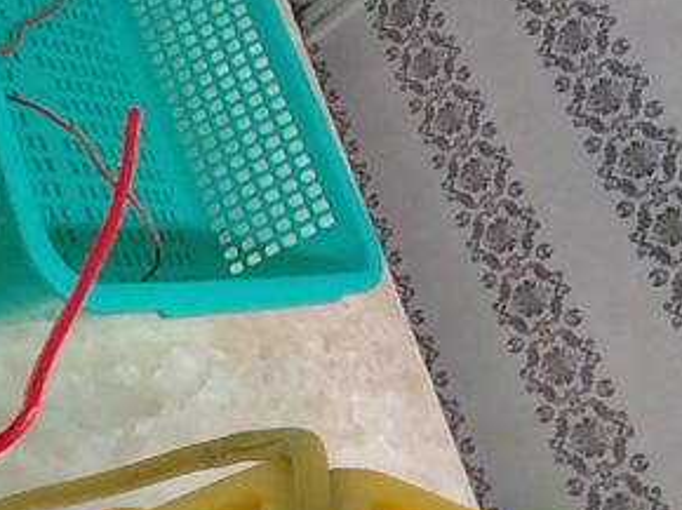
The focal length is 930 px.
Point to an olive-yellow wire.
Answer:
(304, 464)

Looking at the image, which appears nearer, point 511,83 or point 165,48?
point 165,48

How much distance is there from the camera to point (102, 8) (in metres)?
0.628

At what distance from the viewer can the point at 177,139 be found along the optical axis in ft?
2.030

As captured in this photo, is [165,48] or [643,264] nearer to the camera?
[165,48]

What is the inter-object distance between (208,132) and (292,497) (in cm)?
54.4

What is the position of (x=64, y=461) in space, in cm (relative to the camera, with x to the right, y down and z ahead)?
(-13.5, 10.0, 45.6)

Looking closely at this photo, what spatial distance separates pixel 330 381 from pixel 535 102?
31.1 centimetres

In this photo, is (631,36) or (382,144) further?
(382,144)

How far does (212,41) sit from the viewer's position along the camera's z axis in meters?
0.616

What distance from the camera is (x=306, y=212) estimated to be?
22.69 inches

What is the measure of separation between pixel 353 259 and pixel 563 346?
276 millimetres

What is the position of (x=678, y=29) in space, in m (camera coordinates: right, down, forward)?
(0.263, -0.176, 0.715)

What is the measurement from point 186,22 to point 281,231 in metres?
0.167

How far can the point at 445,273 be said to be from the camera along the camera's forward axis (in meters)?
0.830

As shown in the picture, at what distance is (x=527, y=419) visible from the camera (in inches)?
30.57

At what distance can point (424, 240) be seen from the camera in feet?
2.775

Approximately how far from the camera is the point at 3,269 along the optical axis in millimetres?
382
